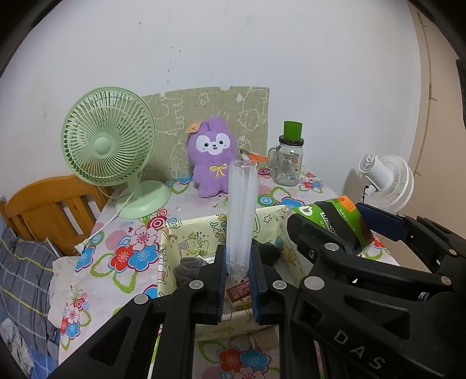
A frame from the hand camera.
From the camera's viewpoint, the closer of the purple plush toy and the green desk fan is the green desk fan.
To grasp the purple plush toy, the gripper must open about twelve centimetres.
